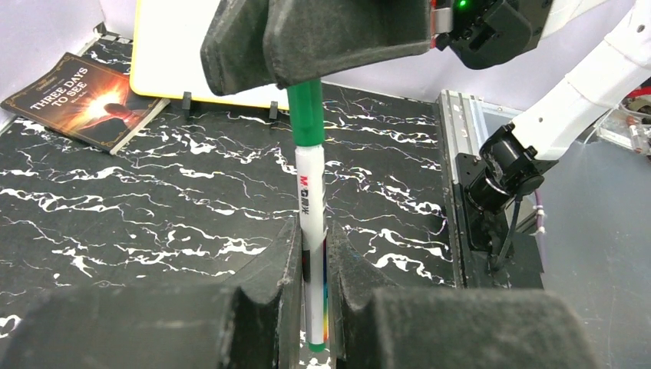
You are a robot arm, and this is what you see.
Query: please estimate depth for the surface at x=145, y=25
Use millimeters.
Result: Approx. 558 mm.
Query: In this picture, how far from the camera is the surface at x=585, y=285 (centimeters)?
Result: Approx. 49.1 cm.
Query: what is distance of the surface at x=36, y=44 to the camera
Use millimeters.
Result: Approx. 560 mm.
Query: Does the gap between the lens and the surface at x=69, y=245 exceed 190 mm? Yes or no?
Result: Yes.
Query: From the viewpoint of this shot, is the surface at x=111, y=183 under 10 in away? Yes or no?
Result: No.
